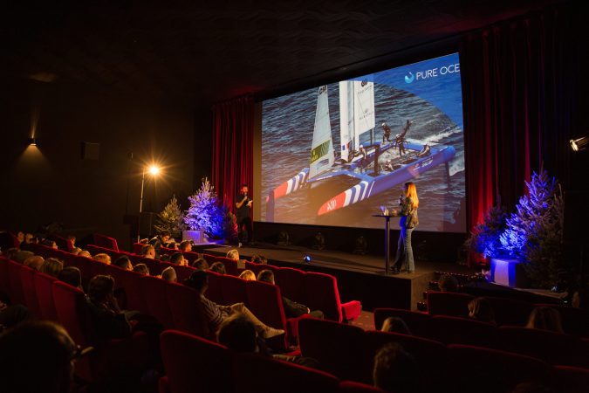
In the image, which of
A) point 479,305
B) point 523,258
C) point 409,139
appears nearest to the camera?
point 479,305

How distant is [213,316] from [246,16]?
16.4 feet

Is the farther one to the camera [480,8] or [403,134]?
[403,134]

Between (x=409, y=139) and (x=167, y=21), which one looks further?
(x=409, y=139)

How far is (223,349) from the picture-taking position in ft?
5.49

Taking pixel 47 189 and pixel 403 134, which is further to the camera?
pixel 47 189

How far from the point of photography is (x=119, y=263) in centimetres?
434

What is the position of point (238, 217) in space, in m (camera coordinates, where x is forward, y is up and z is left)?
(9.89, -0.55, 1.43)

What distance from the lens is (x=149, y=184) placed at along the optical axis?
1109 cm

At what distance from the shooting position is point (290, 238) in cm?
975

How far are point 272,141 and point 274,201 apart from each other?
1587 millimetres

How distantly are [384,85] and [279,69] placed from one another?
243cm

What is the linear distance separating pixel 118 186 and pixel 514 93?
366 inches

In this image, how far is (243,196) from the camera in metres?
9.85

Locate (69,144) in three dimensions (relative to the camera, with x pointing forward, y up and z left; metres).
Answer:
(9.43, 1.26, 5.48)

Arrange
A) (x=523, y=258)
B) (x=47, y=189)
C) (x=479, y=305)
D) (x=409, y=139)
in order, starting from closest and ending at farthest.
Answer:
1. (x=479, y=305)
2. (x=523, y=258)
3. (x=409, y=139)
4. (x=47, y=189)

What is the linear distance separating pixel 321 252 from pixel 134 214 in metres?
5.47

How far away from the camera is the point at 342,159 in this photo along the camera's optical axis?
8594 mm

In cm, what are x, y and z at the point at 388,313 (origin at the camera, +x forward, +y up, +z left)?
(271, -82, -66)

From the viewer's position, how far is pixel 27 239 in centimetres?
713

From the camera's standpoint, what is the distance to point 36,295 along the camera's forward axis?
3.41 m

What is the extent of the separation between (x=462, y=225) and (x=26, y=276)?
6.34m

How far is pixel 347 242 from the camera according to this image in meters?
8.54
